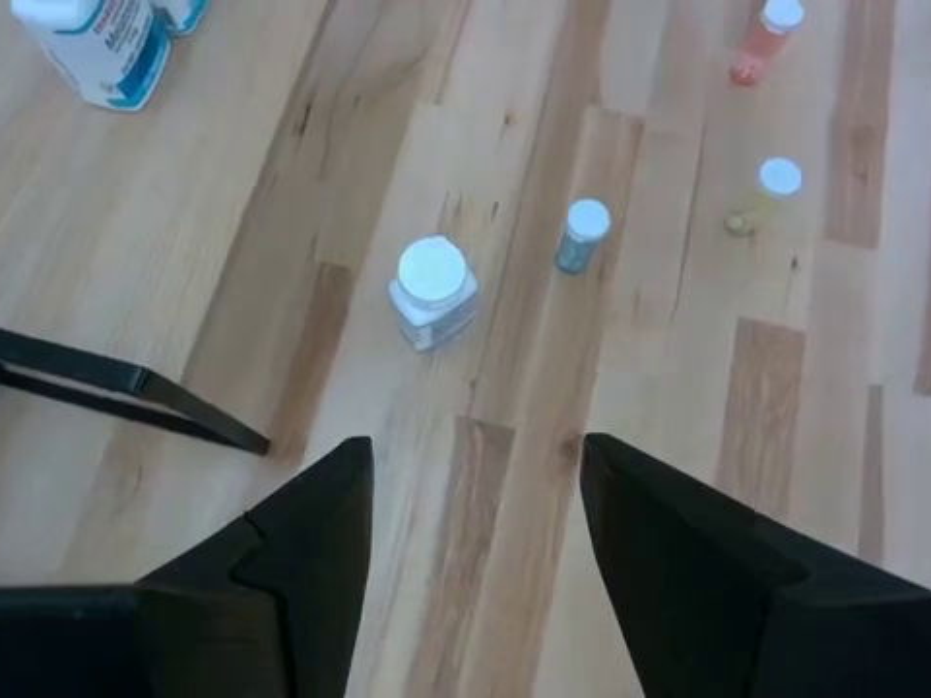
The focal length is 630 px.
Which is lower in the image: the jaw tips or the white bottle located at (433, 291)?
the jaw tips
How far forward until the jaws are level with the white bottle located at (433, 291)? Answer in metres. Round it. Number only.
0.25
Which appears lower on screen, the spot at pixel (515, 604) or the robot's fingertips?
the spot at pixel (515, 604)
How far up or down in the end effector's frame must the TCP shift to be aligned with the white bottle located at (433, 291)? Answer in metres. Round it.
down by 0.03
